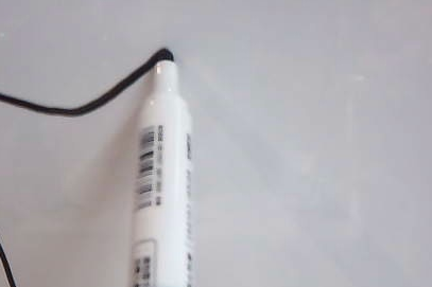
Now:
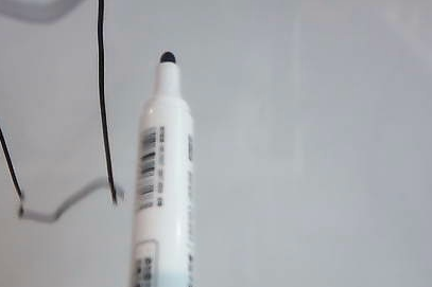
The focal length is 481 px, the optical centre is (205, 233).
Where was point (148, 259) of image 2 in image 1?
moved
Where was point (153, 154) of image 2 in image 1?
moved
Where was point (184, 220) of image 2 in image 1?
moved
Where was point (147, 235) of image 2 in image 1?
moved
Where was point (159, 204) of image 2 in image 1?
moved
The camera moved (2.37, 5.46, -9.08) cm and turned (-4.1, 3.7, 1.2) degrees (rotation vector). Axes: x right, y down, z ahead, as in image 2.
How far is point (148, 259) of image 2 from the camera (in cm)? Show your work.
Same point in image 1: it moved, so can't triangulate
Estimated depth: about 10.3 cm
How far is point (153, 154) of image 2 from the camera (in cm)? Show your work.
Same point in image 1: it moved, so can't triangulate
Estimated depth: about 11.8 cm
